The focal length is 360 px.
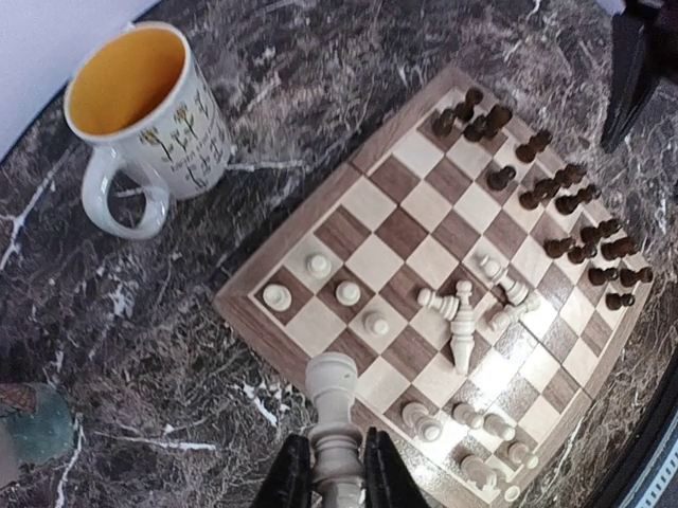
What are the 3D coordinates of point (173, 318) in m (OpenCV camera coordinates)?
(-0.124, 0.050, 0.268)

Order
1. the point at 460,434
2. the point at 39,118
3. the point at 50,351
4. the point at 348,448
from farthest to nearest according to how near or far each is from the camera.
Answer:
the point at 39,118, the point at 50,351, the point at 460,434, the point at 348,448

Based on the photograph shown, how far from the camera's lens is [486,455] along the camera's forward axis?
0.754 feet

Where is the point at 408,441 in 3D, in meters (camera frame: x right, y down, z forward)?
(0.056, 0.133, 0.233)

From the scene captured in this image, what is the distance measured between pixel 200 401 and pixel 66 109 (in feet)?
0.754

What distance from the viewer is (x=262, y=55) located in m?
0.308

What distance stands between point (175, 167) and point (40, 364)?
0.774ft

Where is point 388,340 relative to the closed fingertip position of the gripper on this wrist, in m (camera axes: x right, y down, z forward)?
(0.038, 0.004, 0.152)

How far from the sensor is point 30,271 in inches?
10.62

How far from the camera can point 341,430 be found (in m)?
0.088

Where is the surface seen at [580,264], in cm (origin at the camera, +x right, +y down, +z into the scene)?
(20.4, 0.7, 24.9)

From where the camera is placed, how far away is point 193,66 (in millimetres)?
181

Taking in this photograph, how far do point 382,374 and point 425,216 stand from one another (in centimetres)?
11.6

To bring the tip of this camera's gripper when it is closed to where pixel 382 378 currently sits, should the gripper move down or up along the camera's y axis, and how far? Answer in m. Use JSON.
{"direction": "down", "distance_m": 0.031}

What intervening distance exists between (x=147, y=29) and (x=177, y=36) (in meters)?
0.029

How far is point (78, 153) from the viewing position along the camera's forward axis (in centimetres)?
28.9

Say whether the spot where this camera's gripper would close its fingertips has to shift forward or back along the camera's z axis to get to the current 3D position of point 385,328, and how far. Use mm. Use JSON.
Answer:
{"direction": "forward", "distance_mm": 145}

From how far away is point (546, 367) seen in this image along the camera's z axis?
0.789 ft

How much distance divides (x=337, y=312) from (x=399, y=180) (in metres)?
0.106

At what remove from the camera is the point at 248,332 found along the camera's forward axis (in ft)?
0.798

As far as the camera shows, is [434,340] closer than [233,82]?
Yes

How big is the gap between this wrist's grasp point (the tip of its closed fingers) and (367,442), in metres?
0.013

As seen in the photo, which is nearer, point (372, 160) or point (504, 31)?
point (372, 160)

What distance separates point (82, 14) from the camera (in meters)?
0.274

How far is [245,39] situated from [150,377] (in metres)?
0.323

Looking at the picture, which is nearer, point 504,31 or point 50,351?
point 50,351

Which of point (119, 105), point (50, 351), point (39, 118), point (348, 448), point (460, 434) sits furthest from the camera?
point (39, 118)
